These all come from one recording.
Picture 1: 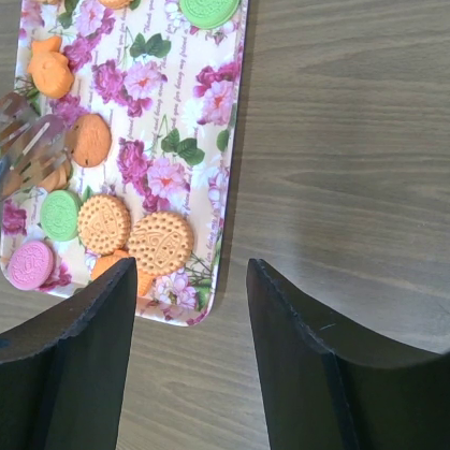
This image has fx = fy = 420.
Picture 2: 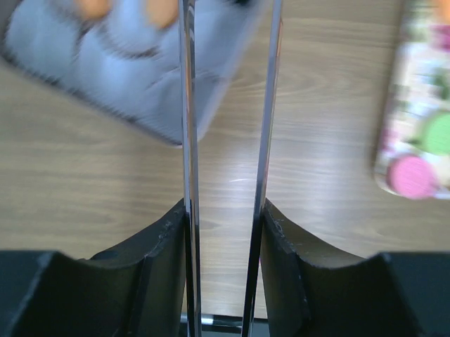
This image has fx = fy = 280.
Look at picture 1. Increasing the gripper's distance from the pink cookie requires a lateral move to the right.
